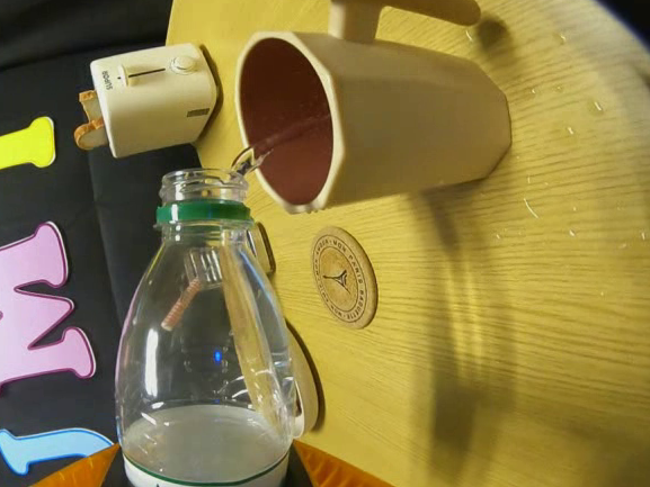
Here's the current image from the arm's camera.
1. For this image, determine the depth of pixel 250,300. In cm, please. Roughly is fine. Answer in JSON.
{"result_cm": 11}
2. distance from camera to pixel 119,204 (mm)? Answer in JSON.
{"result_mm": 634}
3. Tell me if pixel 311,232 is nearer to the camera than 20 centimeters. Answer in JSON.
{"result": false}
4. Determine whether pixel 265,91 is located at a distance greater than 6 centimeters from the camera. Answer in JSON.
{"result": true}
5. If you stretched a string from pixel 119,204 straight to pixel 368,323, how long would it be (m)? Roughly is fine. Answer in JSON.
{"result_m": 0.57}
